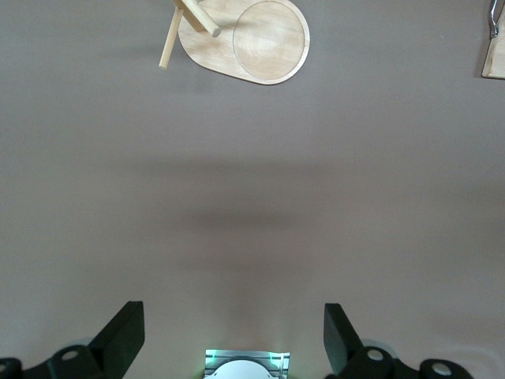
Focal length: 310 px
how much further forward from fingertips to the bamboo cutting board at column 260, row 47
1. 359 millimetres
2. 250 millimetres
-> 1.
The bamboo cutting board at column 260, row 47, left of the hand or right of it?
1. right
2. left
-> 1.
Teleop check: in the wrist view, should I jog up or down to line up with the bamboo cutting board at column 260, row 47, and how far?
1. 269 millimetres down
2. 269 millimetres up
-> 2.
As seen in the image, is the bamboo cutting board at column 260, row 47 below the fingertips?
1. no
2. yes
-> 1.
